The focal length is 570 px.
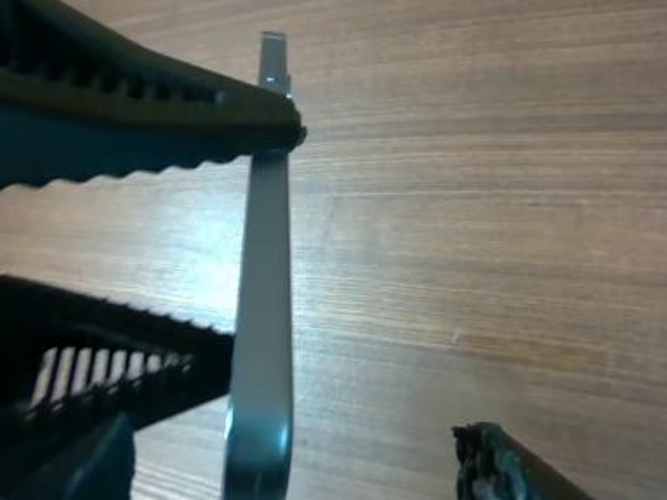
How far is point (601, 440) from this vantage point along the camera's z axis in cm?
33.0

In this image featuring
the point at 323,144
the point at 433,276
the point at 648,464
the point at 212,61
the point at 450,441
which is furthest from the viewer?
the point at 212,61

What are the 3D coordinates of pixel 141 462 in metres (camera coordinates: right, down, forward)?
(-0.146, 0.162, 0.422)

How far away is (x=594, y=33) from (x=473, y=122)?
101 millimetres

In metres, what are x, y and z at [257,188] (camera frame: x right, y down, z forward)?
(-0.013, -0.011, 0.097)

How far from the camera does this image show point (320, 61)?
472 mm

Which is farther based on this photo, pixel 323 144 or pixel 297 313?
pixel 323 144

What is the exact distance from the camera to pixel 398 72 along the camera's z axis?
44.4cm

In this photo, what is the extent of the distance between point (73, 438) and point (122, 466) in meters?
0.05

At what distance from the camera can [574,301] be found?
355 millimetres

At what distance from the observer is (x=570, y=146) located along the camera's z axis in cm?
38.3

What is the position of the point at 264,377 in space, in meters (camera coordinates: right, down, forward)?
(-0.008, 0.015, 0.065)

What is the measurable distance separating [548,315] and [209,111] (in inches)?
12.07

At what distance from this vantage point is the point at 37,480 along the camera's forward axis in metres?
0.07

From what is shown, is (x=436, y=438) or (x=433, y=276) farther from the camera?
(x=433, y=276)

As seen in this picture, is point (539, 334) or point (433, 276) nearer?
point (539, 334)

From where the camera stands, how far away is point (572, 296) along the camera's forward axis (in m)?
0.36

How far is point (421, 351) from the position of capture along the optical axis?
37.7cm

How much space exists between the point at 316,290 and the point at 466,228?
0.375 feet

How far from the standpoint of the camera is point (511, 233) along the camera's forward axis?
379 mm

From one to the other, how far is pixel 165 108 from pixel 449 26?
392mm

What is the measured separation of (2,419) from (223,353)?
55 millimetres

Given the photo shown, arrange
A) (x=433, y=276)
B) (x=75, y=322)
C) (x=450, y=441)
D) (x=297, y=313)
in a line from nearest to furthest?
(x=75, y=322) → (x=450, y=441) → (x=433, y=276) → (x=297, y=313)
